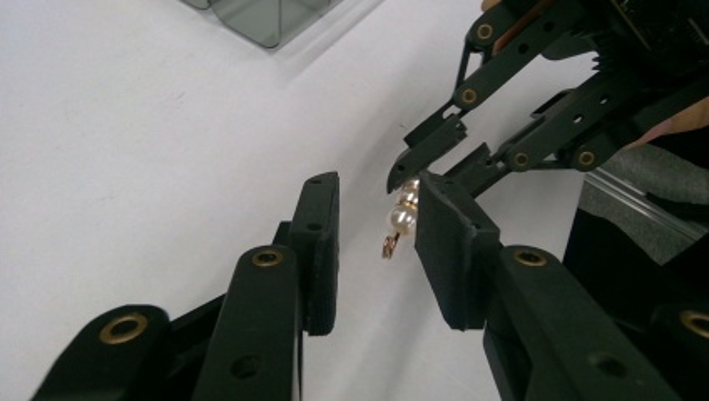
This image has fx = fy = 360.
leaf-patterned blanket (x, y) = leaf-patterned blanket not visible
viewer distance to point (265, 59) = 249 mm
